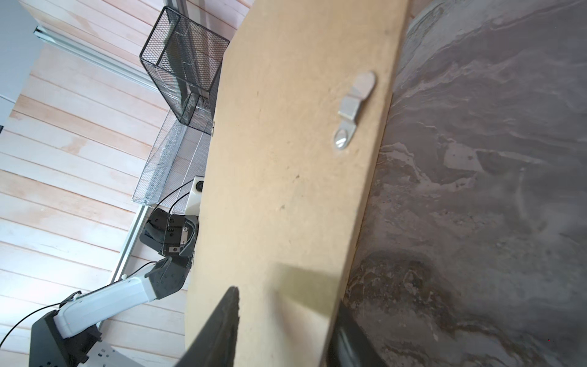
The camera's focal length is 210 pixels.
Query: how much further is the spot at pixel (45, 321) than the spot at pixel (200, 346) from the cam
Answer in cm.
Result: 31
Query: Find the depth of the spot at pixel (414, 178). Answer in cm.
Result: 20
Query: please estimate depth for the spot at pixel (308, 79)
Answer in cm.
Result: 9
